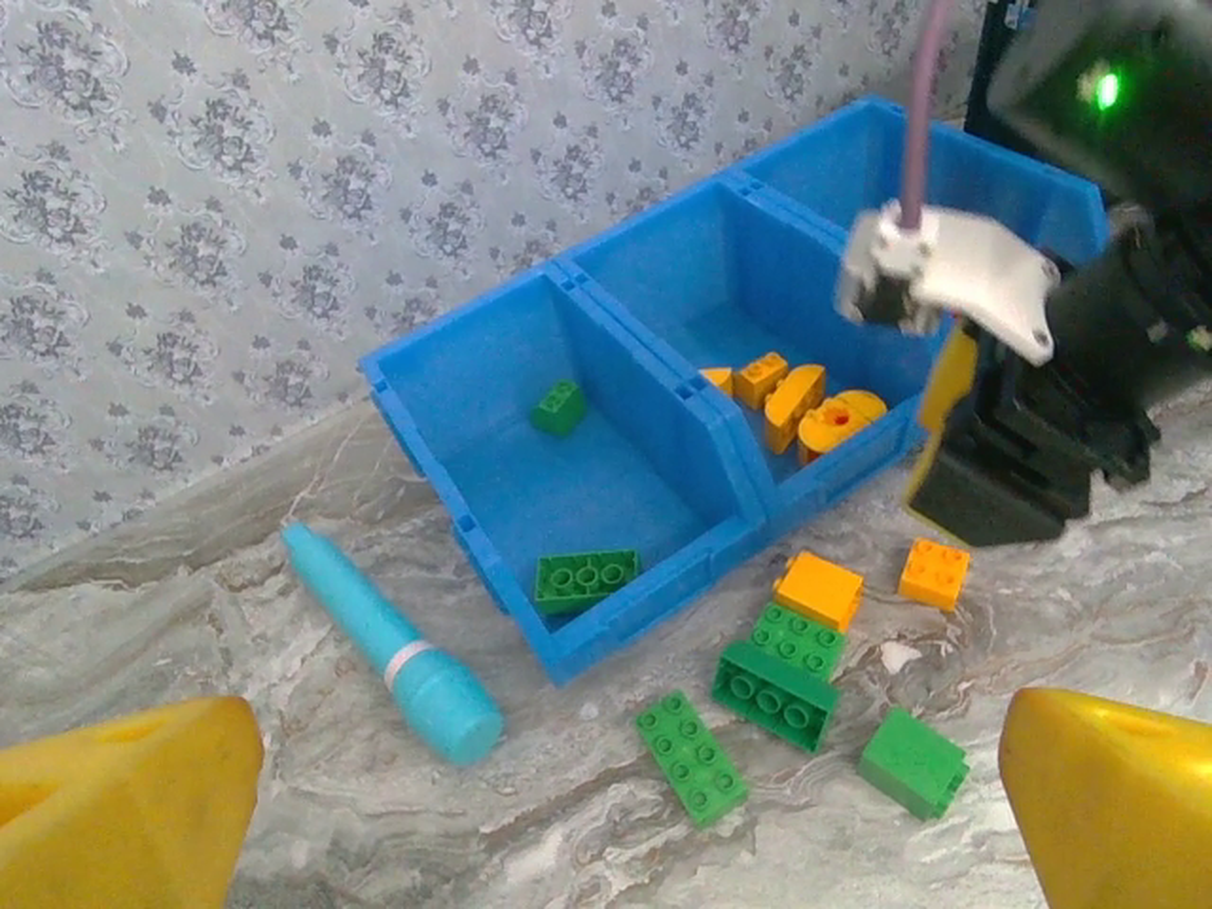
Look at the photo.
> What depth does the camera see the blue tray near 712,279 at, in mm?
about 608 millimetres
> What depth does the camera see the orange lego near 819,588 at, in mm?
about 422 millimetres
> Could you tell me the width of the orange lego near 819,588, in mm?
about 44 millimetres
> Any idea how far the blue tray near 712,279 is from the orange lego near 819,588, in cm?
about 29.0 centimetres
